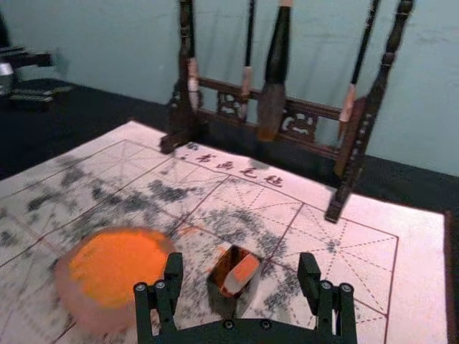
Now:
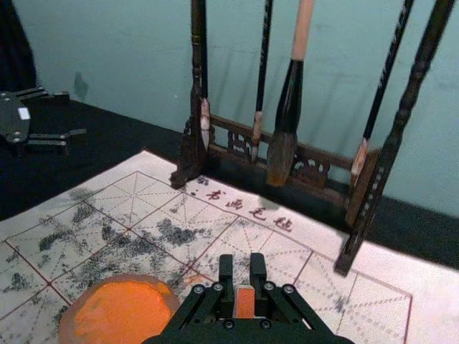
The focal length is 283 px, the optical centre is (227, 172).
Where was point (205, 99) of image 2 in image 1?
[193, 59]
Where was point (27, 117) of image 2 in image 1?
[10, 72]
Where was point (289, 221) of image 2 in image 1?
[279, 178]
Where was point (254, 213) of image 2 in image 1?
[244, 173]
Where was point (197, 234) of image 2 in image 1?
[189, 192]
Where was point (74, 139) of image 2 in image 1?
[60, 96]
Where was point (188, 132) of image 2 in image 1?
[177, 96]
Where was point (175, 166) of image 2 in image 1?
[164, 134]
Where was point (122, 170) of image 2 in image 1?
[110, 139]
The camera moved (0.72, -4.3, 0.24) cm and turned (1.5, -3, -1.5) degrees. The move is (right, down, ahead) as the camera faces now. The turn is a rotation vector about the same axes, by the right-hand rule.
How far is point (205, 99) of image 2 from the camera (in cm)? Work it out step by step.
In image 1: (193, 59)
Lens distortion: small
Without the rotation = (193, 59) rotated by (-1.5, 3, 1.5) degrees = (211, 67)
Disparity in y = 67 - 99 = -32 px
Pixels from centre = 67 - 172 = -105 px
Depth = (focal length * move down - pixels from centre * move ahead) / disparity = (283 * (-4.3) - (-105) * 0.24) / (-32) = (-1216.9 - (-25.2)) / (-32) = -1191.7 / (-32) = 37.2 cm
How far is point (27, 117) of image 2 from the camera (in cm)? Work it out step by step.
In image 1: (10, 72)
Lens distortion: small
Without the rotation = (10, 72) rotated by (-1.5, 3, 1.5) degrees = (37, 79)
Disparity in y = 79 - 117 = -38 px
Pixels from centre = 79 - 172 = -93 px
Depth = (focal length * move down - pixels from centre * move ahead) / disparity = (283 * (-4.3) - (-93) * 0.24) / (-38) = (-1216.9 - (-22.32)) / (-38) = -1194.58 / (-38) = 31.4 cm
